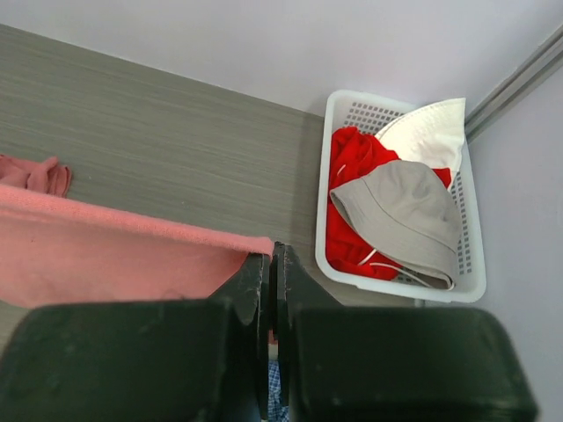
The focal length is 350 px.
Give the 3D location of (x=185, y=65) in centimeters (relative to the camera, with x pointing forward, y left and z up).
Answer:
(65.9, 18.8, 27.9)

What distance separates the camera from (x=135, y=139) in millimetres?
610

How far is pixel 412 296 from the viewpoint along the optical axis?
47.9cm

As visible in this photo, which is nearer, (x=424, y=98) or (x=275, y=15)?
(x=275, y=15)

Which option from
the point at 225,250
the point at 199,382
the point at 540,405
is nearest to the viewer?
the point at 199,382

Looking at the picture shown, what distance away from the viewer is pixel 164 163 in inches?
23.63

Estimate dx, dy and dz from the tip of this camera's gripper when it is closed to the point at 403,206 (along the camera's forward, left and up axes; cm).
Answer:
(35.2, -17.9, 2.4)

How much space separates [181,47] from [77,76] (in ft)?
0.674

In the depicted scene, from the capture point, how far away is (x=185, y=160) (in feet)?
2.007

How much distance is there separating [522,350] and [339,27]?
51.5 cm

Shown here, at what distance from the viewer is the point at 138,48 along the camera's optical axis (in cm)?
64.4

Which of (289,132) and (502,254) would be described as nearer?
(502,254)

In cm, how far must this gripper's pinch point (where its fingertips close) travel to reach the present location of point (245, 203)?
45.5

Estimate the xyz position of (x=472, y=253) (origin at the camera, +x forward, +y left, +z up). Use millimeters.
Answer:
(531, -295, -67)

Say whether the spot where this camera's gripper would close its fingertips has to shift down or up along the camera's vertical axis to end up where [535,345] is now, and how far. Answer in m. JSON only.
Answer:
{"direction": "down", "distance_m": 0.145}

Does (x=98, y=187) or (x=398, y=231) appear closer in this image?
(x=398, y=231)

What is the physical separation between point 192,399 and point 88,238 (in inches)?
5.26

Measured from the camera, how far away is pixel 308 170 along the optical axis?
652mm

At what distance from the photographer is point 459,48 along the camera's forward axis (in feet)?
1.711

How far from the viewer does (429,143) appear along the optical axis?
61.8 centimetres

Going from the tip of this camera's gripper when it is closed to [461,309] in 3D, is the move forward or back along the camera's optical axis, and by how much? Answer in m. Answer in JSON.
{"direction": "back", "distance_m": 0.115}

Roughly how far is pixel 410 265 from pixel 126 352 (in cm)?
49.4

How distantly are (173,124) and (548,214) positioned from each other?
1.979 ft

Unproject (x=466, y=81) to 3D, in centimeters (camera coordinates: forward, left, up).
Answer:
(56.8, -30.6, 21.5)

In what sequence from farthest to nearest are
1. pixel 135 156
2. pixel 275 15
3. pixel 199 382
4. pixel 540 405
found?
pixel 135 156, pixel 275 15, pixel 540 405, pixel 199 382

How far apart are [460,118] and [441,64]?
0.101 m

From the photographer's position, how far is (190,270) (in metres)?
0.150
